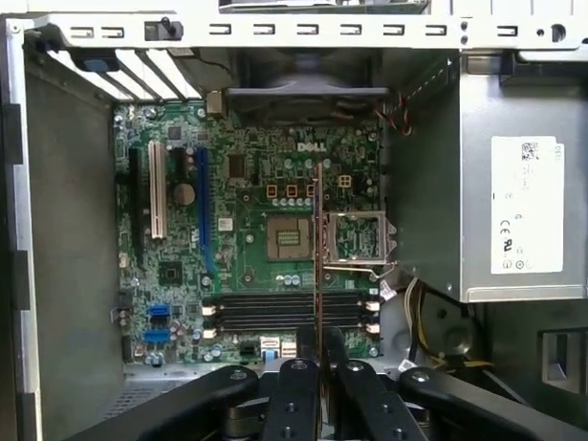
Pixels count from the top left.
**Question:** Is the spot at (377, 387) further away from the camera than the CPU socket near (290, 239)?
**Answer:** no

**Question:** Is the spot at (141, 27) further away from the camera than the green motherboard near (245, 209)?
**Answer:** no

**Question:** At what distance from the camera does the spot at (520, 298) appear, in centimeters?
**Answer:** 22 centimeters

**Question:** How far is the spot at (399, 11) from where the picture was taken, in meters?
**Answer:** 0.29 meters

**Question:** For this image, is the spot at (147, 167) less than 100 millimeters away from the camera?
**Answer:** no

